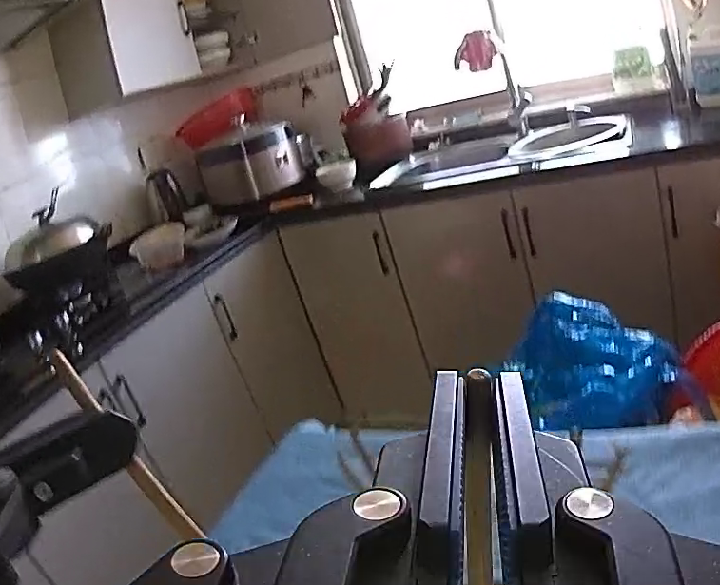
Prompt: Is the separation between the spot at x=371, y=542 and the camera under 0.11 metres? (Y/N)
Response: Y.

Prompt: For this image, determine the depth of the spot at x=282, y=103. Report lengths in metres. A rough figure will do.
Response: 2.2 metres.

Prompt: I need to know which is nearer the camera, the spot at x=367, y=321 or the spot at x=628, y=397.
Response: The spot at x=628, y=397.

